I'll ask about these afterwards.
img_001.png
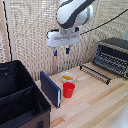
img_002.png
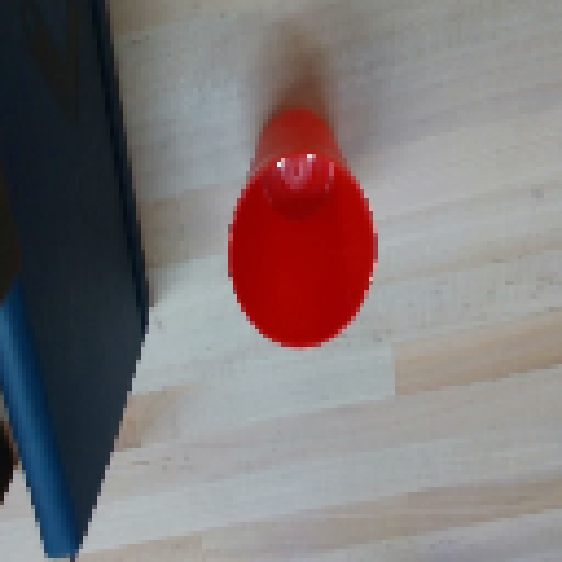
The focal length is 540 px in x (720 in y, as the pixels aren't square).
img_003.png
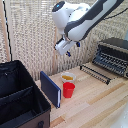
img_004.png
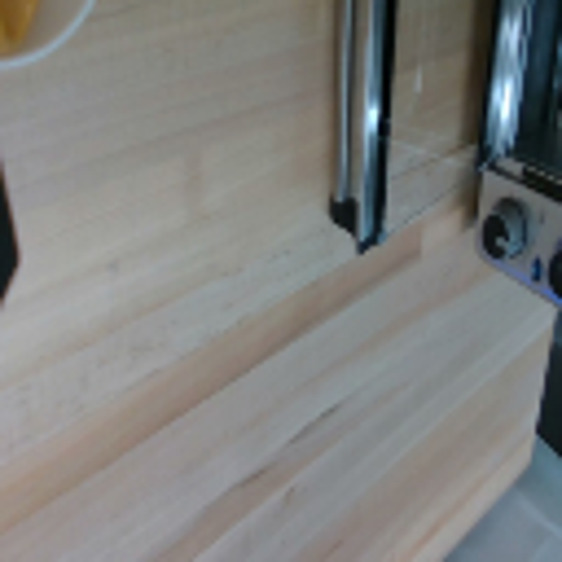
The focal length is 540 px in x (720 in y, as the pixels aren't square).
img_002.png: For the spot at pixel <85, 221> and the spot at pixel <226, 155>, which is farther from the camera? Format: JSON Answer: {"estimate": "spot at pixel <226, 155>"}
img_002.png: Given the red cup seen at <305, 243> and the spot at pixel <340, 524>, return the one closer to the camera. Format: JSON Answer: {"estimate": "red cup seen at <305, 243>"}
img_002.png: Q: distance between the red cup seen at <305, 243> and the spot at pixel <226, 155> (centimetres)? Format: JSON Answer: {"estimate_cm": 6.6}
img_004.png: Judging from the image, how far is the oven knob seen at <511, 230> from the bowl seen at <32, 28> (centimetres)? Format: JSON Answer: {"estimate_cm": 40.7}
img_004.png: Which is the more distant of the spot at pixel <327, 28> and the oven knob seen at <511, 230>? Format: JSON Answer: {"estimate": "oven knob seen at <511, 230>"}
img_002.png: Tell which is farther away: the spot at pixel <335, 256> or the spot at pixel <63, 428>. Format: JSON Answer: {"estimate": "spot at pixel <335, 256>"}
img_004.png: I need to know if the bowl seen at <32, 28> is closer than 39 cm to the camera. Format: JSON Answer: {"estimate": true}
